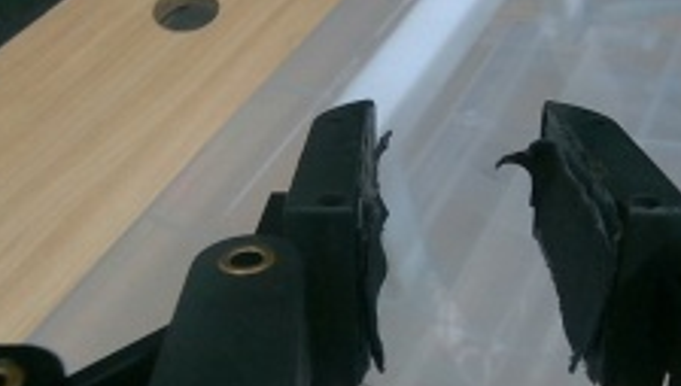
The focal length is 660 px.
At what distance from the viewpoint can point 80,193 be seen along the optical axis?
1.400 feet

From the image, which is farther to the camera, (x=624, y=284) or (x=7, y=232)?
(x=7, y=232)

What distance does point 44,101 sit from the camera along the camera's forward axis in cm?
46.6

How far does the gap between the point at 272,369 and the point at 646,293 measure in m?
0.05

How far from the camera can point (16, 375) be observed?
6.6 centimetres

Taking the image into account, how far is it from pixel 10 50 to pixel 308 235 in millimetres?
483

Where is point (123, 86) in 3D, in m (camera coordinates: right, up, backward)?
(-0.149, 0.075, -0.472)

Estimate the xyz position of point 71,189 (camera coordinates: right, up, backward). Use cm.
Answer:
(-16.6, 0.3, -42.8)

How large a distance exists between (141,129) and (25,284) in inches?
4.70

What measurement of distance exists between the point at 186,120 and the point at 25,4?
1214 mm

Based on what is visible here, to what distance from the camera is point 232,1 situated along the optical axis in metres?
0.52

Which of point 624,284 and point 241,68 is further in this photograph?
point 241,68

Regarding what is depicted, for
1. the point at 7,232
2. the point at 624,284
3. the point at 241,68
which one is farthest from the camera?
the point at 241,68

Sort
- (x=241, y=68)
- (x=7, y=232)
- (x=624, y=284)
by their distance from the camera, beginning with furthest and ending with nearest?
(x=241, y=68) → (x=7, y=232) → (x=624, y=284)

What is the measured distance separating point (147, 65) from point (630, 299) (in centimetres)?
45.1

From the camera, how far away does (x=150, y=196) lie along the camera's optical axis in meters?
0.42

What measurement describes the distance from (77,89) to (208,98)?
0.09 meters

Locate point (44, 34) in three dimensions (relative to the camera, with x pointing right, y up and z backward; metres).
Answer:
(-0.215, 0.116, -0.499)

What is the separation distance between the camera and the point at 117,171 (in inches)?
17.09

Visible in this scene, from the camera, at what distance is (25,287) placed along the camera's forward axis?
15.52 inches

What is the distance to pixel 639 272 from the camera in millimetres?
77

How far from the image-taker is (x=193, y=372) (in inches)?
2.40
